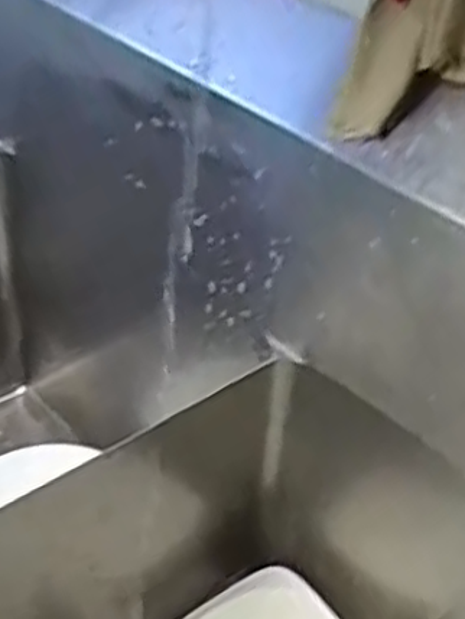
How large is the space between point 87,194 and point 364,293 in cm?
40.9

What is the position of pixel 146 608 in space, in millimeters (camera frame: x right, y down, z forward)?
(-82, 286, 851)

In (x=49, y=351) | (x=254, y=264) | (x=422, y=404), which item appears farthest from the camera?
(x=49, y=351)

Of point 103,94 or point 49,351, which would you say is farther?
point 49,351

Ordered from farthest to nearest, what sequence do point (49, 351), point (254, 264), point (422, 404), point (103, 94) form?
point (49, 351), point (103, 94), point (254, 264), point (422, 404)

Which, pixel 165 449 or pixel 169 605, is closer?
pixel 165 449

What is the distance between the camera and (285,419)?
0.791 m

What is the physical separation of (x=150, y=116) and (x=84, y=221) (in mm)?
257

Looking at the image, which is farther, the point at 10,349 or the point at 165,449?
the point at 10,349

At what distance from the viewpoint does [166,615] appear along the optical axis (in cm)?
86.7

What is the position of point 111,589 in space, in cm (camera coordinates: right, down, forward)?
(-10.5, 24.4, 77.7)

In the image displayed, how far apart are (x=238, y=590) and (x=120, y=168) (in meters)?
0.419

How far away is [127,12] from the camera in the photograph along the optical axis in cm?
90.5

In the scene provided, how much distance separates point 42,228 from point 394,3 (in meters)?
0.557

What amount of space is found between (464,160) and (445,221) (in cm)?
4.2

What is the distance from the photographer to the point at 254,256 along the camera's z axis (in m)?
0.757

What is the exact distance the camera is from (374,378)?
0.672 m

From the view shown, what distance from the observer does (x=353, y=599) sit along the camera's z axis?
82.3 centimetres

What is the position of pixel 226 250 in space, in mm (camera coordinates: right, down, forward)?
(-5, -52, 794)

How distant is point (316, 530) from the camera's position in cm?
83.6

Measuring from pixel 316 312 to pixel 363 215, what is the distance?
0.101 meters

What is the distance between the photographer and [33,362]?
126.9 centimetres

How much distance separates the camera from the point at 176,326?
85.4 cm
